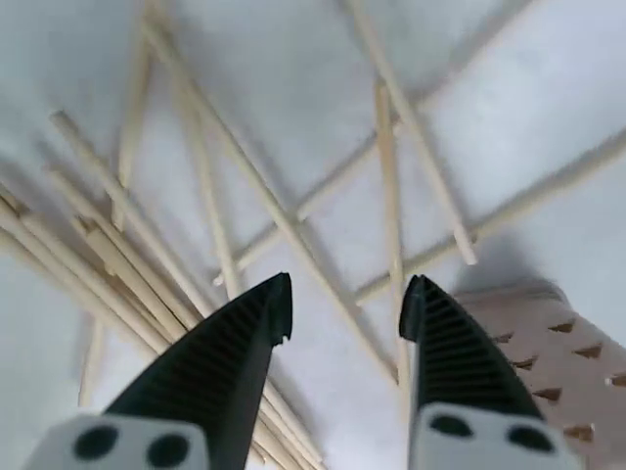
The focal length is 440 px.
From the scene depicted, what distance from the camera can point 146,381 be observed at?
8.9 centimetres

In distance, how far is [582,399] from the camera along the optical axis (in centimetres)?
14.5

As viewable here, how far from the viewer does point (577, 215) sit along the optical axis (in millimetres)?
204

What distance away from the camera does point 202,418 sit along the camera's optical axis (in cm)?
8.2

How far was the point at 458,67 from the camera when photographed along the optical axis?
176 millimetres

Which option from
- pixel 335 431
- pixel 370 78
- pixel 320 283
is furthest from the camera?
pixel 335 431

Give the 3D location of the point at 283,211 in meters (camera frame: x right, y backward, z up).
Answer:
(-0.016, -0.183, 0.010)

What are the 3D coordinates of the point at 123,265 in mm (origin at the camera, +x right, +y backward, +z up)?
(-79, -177, -12)

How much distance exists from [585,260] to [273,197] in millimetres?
152

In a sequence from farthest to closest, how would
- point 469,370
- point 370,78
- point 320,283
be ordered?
point 320,283, point 370,78, point 469,370

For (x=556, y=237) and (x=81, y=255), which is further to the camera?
(x=556, y=237)

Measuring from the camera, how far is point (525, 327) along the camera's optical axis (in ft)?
0.60

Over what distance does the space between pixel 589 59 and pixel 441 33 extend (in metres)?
0.07

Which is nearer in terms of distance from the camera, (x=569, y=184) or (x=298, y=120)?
(x=298, y=120)

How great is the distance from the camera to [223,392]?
89mm

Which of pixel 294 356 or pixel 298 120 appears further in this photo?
pixel 294 356

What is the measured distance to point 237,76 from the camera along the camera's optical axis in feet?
0.54

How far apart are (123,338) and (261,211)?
81mm

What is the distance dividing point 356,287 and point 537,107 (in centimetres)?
10.8

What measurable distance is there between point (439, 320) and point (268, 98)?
0.349 feet

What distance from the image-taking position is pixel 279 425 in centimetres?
21.5

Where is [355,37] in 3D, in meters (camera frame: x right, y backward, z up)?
(0.013, -0.167, 0.075)
